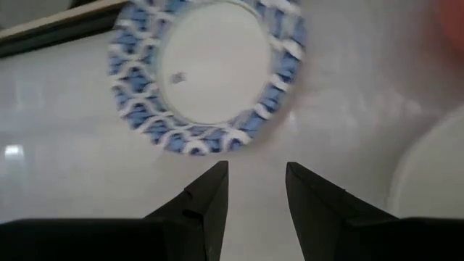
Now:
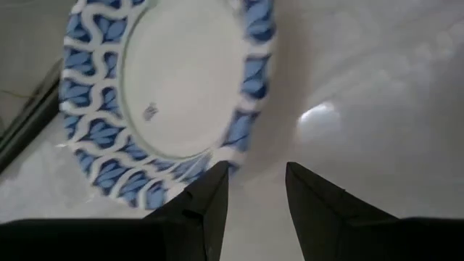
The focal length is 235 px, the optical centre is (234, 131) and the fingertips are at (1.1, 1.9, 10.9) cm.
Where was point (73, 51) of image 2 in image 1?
[140, 9]
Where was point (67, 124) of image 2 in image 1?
[112, 62]
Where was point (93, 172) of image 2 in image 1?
[125, 109]
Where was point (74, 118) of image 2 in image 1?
[119, 60]
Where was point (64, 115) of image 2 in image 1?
[112, 55]
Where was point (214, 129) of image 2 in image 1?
[226, 112]
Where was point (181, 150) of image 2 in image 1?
[195, 116]
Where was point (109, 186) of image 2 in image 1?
[137, 123]
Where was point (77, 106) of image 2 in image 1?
[124, 51]
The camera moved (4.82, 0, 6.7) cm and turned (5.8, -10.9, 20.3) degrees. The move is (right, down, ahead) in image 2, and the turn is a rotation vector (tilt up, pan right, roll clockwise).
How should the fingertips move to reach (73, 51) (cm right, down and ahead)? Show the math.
Match in image 1: (140, 9)
Lens distortion: small
Corrected for the turn = (140, 9) rotated by (-5.8, 10.9, -20.3) degrees = (162, 72)
Parallax in x = 162 - 73 = 89 px
Pixels from centre = 162 - 234 = -72 px
Depth = (focal length · move right - pixels from centre · move ahead) / parallax = (235 · 4.82 - (-72) · 6.7) / 89 = (1132.7 - (-482.4)) / 89 = 1615.1 / 89 = 18.1 cm
Right of the camera ≈ -12.6 cm
Down from the camera ≈ -6.2 cm
Offset = (right, down, depth) - fingertips = (-12.6, -6.2, 18.1) - (1.1, 1.9, 10.9) = (-13.7, -8.1, 7.2) cm
Between the fingers? no
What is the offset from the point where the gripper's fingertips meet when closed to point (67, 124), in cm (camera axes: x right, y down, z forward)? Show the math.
Match in image 1: (112, 62)
Lens distortion: small
Corrected for the turn = (112, 62) rotated by (-5.8, 10.9, -20.3) degrees = (154, 126)
Parallax in x = 154 - 67 = 87 px
Pixels from centre = 154 - 234 = -80 px
Depth = (focal length · move right - pixels from centre · move ahead) / parallax = (235 · 4.82 - (-80) · 6.7) / 87 = (1132.7 - (-536)) / 87 = 1668.7 / 87 = 19.2 cm
Right of the camera ≈ -13.8 cm
Down from the camera ≈ -0.6 cm
Offset = (right, down, depth) - fingertips = (-13.8, -0.6, 19.2) - (1.1, 1.9, 10.9) = (-14.9, -2.5, 8.3) cm
Between the fingers? no
